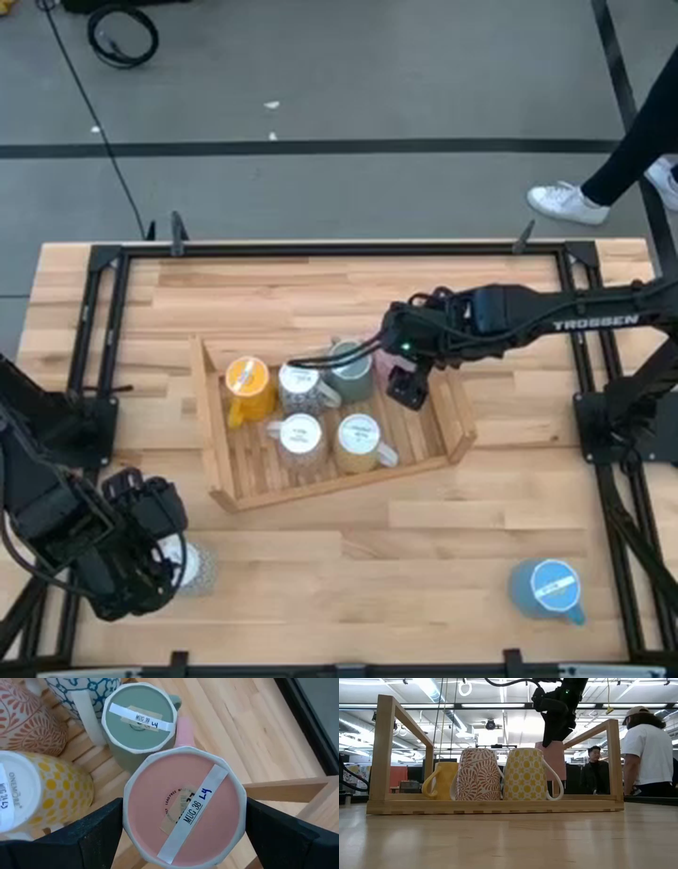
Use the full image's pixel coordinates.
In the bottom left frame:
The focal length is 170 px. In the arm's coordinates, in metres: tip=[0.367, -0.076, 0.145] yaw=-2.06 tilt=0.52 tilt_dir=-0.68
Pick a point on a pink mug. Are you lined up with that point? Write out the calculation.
Pink mug: pixel (182, 805)
Going straight down, the gripper lands at: (185, 804)
Offset right in the picture ~ -0.003 m
Offset up in the picture ~ -0.001 m
Picture right, in the arm's axes = (cos(yaw), sin(yaw)) = (cos(-2.06), sin(-2.06)) = (-0.470, -0.883)
Picture up, in the arm's axes = (-sin(yaw), cos(yaw)) = (0.883, -0.470)
Move = offset right * picture right + offset up * picture up = -0.003 * (-0.470, -0.883) + (-0.001) * (0.883, -0.470) = (0.001, 0.003) m
New position = tip + move = (0.367, -0.076) + (0.001, 0.003) = (0.368, -0.073) m
Distance to move = sqrt(0.001**2 + 0.003**2) = 0.003 m
Lined up (within 0.02 m)? 0.003 < 0.02, so yes
